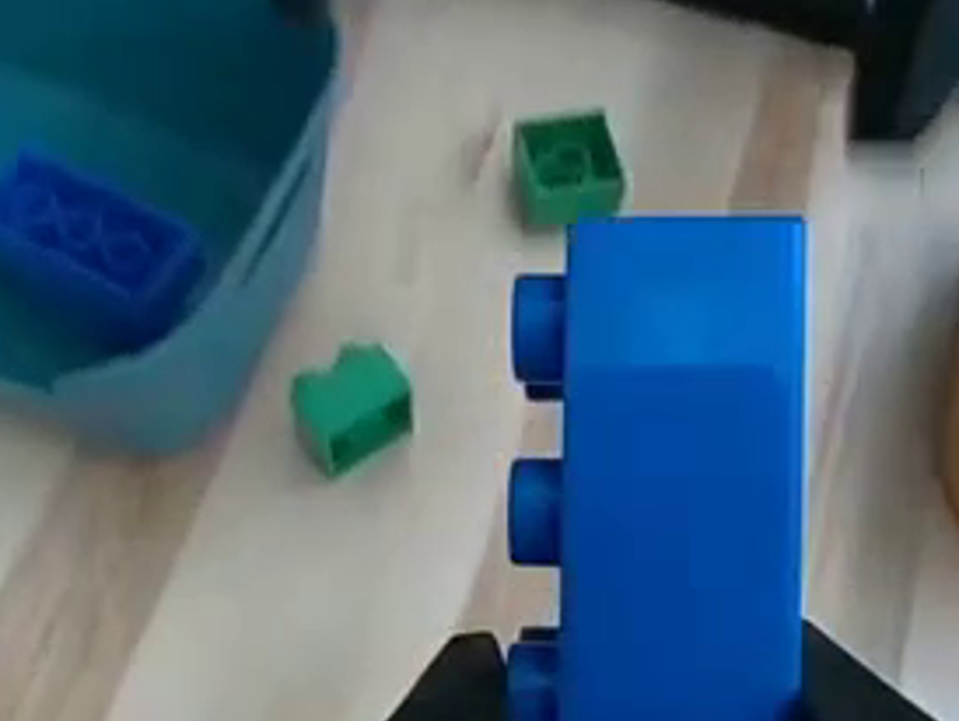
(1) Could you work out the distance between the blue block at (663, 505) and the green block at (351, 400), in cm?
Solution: The direct distance between the blue block at (663, 505) and the green block at (351, 400) works out to 24.8 centimetres.
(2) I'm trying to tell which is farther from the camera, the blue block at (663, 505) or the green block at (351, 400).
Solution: Ranking the blue block at (663, 505) and the green block at (351, 400) by depth, the farther comes out as the green block.
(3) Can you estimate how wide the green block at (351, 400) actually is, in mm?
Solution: From the image, the width of the green block at (351, 400) is estimated at 35 millimetres.
